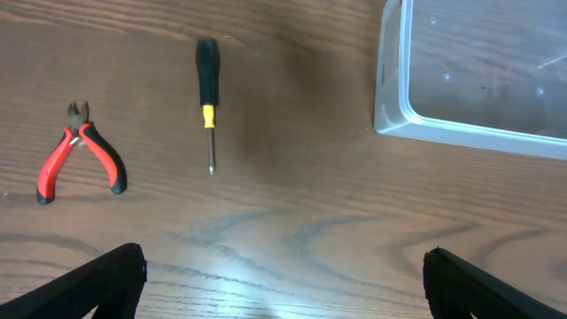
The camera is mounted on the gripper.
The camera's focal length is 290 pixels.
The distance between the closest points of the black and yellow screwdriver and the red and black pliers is 3.4 inches.
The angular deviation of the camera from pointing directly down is 8 deg.
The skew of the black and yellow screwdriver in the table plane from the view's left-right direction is 89 deg.
